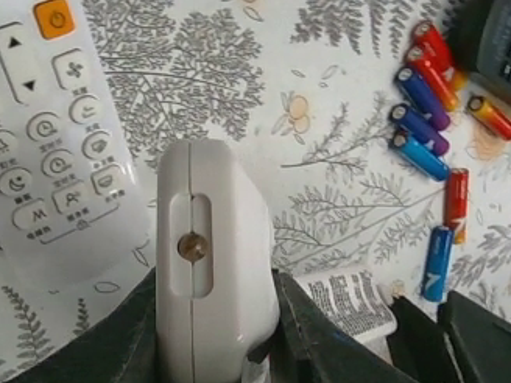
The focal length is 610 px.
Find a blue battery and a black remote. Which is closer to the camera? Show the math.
Blue battery: pixel (441, 237), depth ≈ 33.4 cm
Black remote: pixel (508, 38), depth ≈ 28.7 cm
Compare the depths: 28.7 < 33.4
Answer: black remote
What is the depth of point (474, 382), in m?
0.184
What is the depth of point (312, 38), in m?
0.248
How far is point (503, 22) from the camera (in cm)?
28.1
